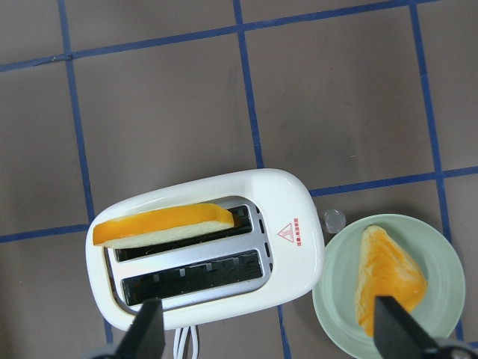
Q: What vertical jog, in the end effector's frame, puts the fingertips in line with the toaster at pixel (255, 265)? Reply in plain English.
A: The up/down move of the end effector in its own frame that lines it up with the toaster at pixel (255, 265) is 48mm down.
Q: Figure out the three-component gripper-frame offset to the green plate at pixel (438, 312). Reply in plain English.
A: 253mm right, 153mm down and 290mm forward from the fingertips.
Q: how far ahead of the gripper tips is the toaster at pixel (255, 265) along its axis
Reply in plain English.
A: Around 181mm to go.
